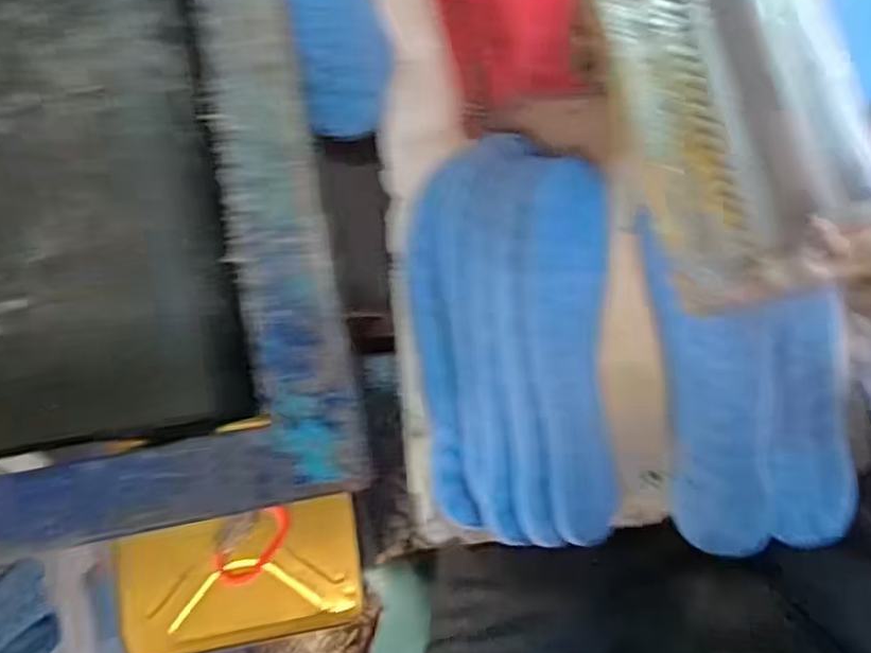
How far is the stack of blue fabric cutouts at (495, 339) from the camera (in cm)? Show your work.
Edge pixels: (502, 134), (512, 546)
True size ≈ 27.9 cm
Size in pixels = √((512 - 502)² + (546 - 134)²) = 412 px
Focal length ≈ 680 px
Distance from the camera = focal length × true size / size in pixels = 680 × 27.9 / 412 = 46.0 cm
